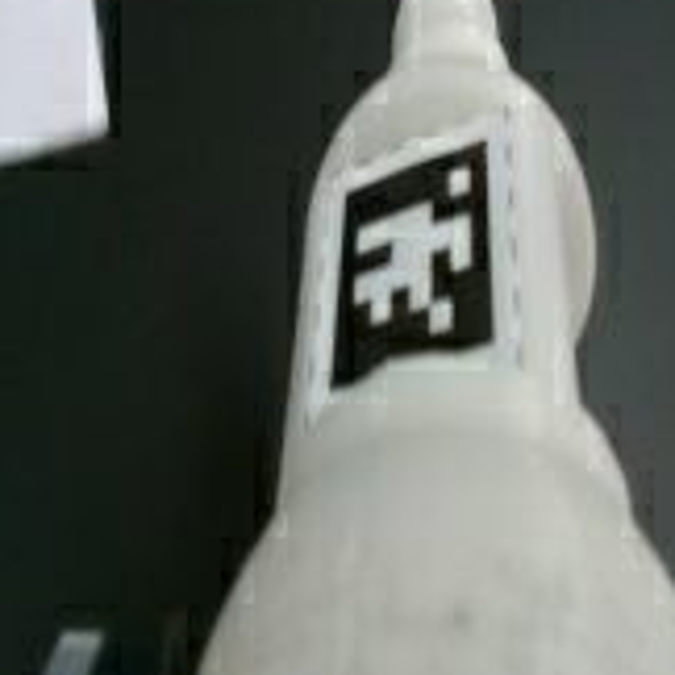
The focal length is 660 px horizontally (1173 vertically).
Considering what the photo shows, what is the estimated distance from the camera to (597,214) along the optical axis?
7.83 inches

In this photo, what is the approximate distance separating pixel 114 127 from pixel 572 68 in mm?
141

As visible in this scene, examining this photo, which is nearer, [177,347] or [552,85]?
[177,347]

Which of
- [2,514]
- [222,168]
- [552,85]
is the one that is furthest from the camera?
[552,85]

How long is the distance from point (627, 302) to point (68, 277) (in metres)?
0.157

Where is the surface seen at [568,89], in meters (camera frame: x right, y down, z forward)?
(0.075, -0.045, 0.208)

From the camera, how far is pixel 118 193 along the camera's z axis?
18.2 cm

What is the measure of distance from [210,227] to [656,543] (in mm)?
133

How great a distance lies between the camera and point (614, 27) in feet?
0.708

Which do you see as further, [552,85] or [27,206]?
[552,85]

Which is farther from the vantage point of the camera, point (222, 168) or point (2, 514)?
point (222, 168)

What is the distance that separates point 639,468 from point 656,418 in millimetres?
11

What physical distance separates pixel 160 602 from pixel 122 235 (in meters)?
0.056

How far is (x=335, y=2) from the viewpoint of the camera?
0.669 feet

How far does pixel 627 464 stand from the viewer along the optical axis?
0.182m

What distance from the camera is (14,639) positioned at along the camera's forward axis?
0.511 ft

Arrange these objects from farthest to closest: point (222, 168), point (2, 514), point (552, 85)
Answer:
point (552, 85), point (222, 168), point (2, 514)

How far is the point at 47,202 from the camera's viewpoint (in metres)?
0.179

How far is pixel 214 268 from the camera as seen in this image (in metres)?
0.180

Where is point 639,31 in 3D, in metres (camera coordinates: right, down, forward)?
(0.103, -0.059, 0.217)

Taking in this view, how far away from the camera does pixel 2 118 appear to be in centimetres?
18.1

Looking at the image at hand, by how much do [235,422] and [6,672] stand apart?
0.059 metres

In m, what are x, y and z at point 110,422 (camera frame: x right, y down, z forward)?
(-0.056, 0.012, 0.168)
